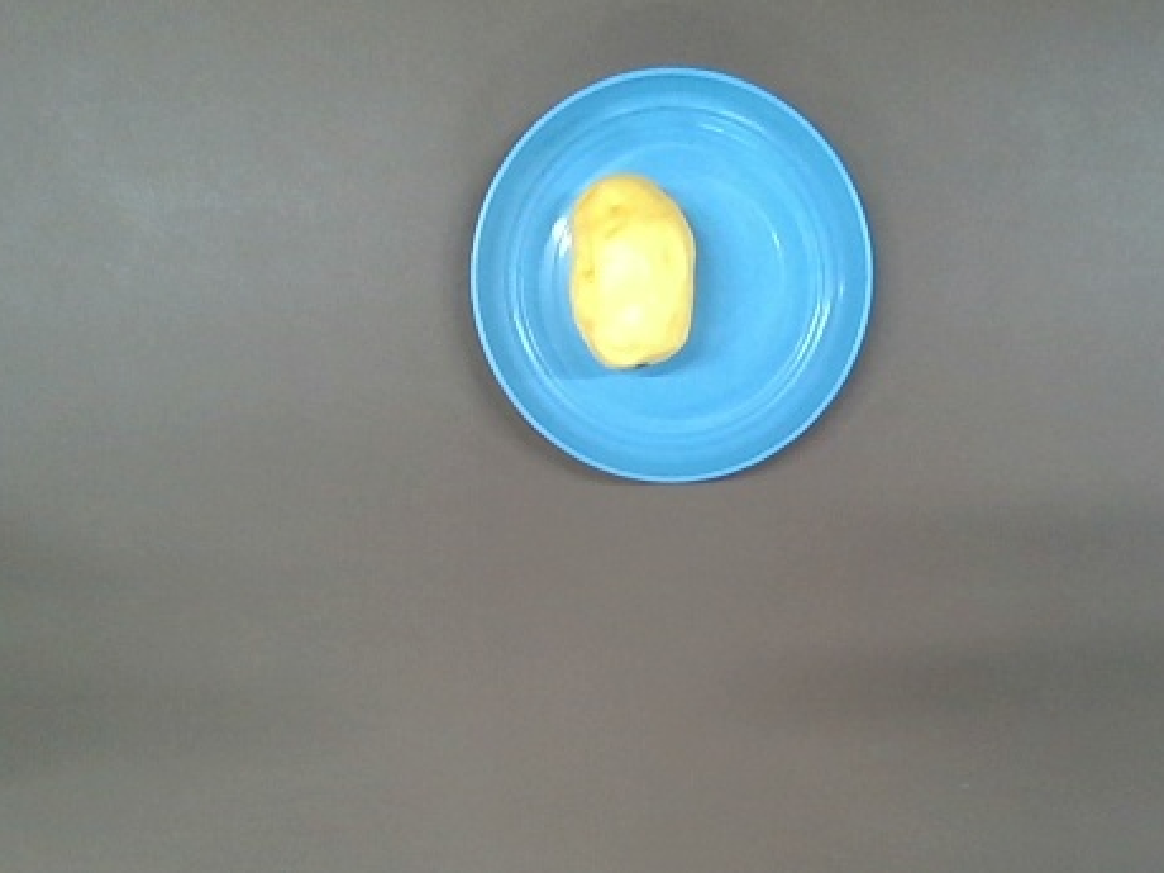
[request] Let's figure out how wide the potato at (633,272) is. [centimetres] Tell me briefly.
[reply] The breadth of the potato at (633,272) is about 5.9 cm.
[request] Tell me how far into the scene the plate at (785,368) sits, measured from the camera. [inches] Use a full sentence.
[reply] The plate at (785,368) has a depth from the camera of 20.1 in.
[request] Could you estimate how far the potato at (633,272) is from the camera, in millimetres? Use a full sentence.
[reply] Along the camera's viewing axis, the potato at (633,272) is 458 mm out.
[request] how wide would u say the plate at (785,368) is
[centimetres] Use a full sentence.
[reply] From the image, the width of the plate at (785,368) is estimated at 20.4 cm.
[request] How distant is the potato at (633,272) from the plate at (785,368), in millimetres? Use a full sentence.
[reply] The direct distance between the plate at (785,368) and the potato at (633,272) works out to 101 mm.
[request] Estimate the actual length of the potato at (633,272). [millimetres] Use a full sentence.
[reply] Measured end to end, the potato at (633,272) is approximately 90 mm.
